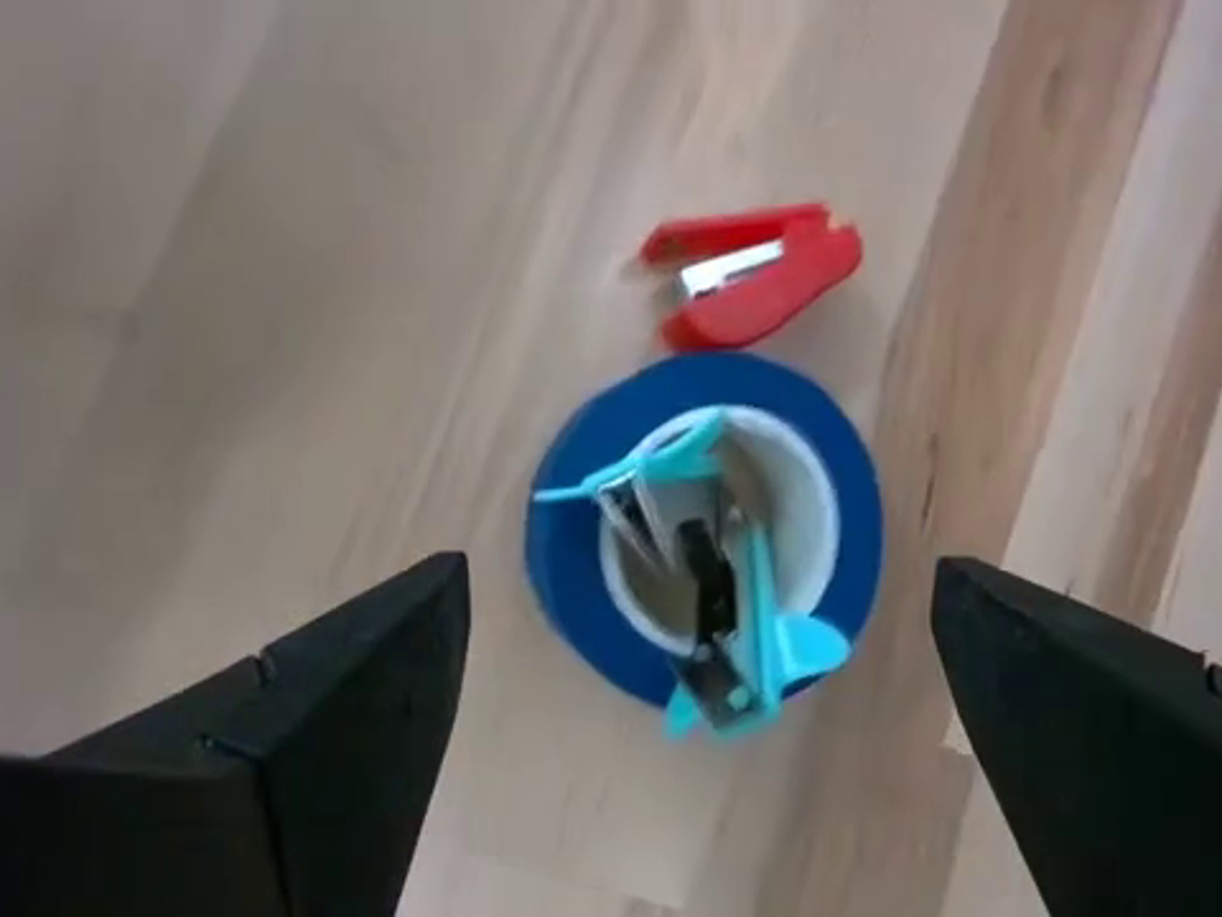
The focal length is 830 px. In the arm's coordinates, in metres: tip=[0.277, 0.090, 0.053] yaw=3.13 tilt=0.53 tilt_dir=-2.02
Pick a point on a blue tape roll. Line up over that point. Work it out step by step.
Blue tape roll: at (686, 383)
Going straight down, the gripper lands at: (650, 602)
Offset right in the picture ≈ 0.007 m
Offset up in the picture ≈ 0.039 m
Picture right, in the arm's axes = (cos(yaw), sin(yaw)) = (cos(3.13), sin(3.13)) = (-1.000, 0.012)
Picture up, in the arm's axes = (-sin(yaw), cos(yaw)) = (-0.012, -1.000)
Move = offset right × picture right + offset up × picture up = 0.007 × (-1.000, 0.012) + 0.039 × (-0.012, -1.000) = (-0.007, -0.039) m
Goal = tip + move = (0.277, 0.090) + (-0.007, -0.039) = (0.270, 0.051) m
Length of the move = √((-0.007)² + (-0.039)²) = 0.040 m
Lined up already (within 0.02 m)? 0.040 ≥ 0.02, so no
